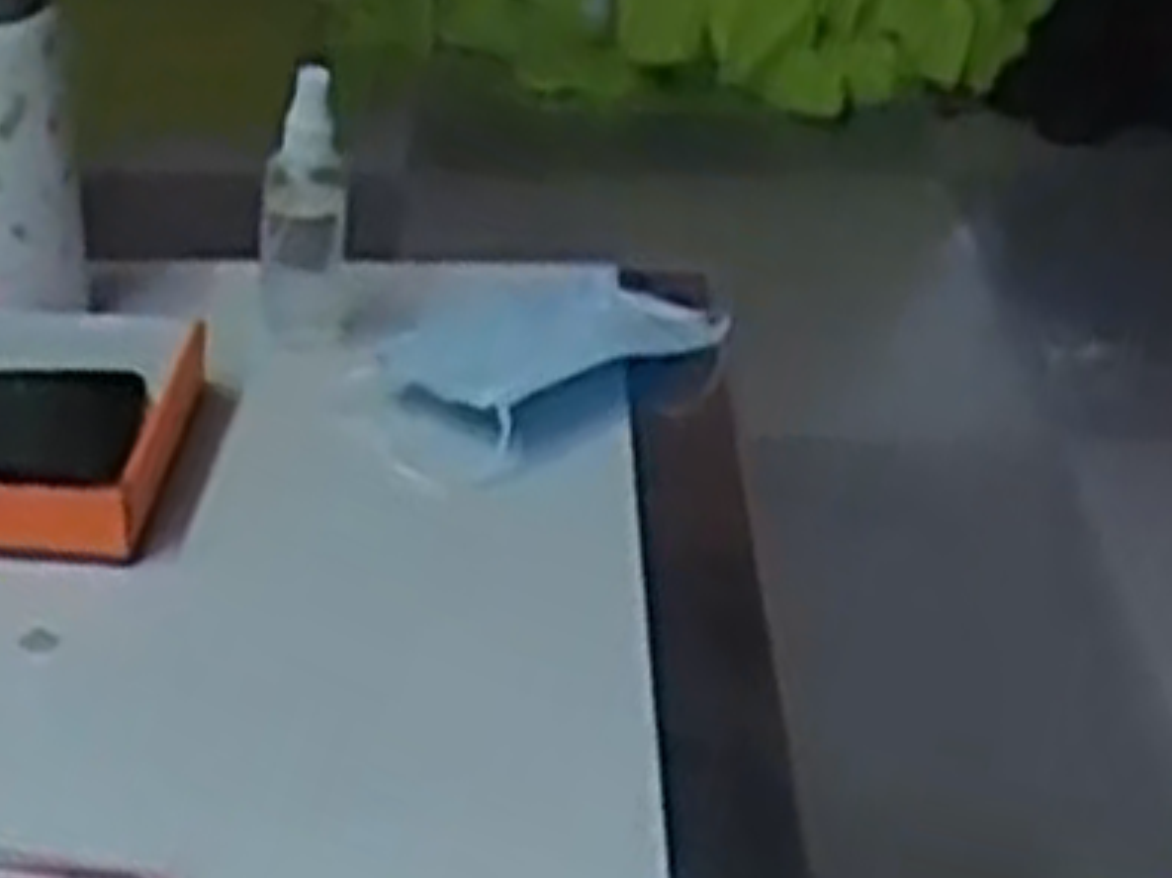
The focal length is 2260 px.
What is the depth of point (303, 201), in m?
1.05
